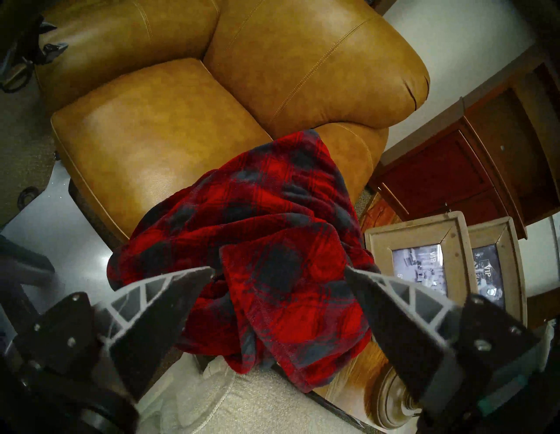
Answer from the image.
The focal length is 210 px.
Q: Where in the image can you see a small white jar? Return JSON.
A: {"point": null}
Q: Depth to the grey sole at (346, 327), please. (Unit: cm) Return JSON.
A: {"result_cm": null}
Q: Depth to the spot at (87, 70), please. (Unit: cm) Return JSON.
A: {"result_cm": 44.2}
Q: So how far away from us is the spot at (251, 140) in this picture? (Unit: cm) Return JSON.
A: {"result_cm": 67.5}
